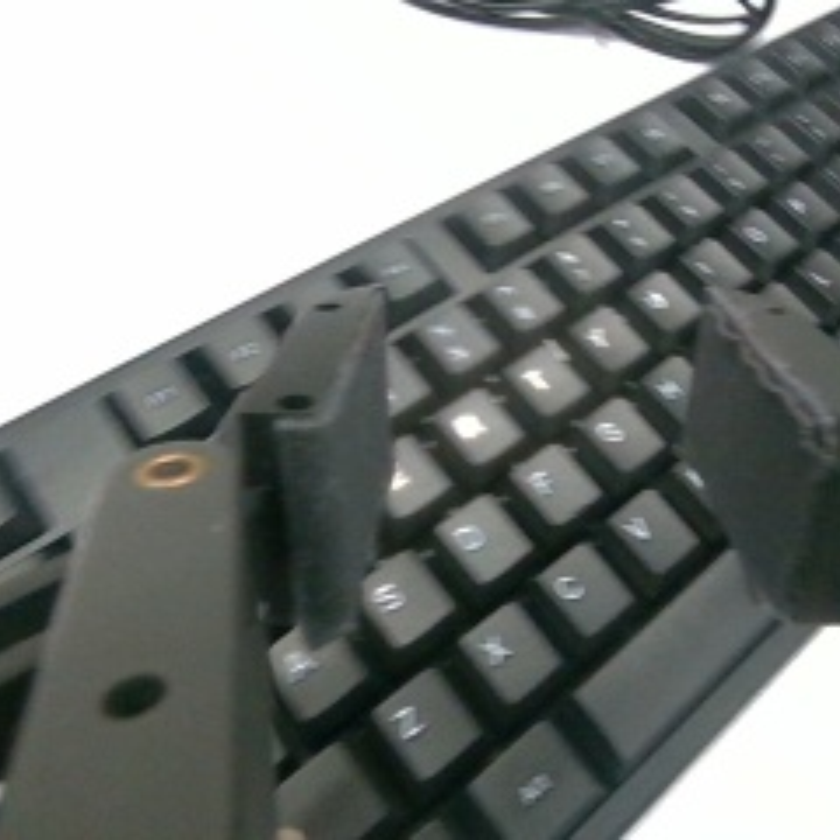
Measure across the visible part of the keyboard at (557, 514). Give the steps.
Actual size ≈ 13.0 cm
Endpoints: (411, 222), (682, 764)
Apparent size = √((682 - 411)² + (764 - 222)²) = 606 px
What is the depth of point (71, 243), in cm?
18.8
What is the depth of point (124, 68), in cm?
22.2
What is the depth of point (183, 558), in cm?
6.7
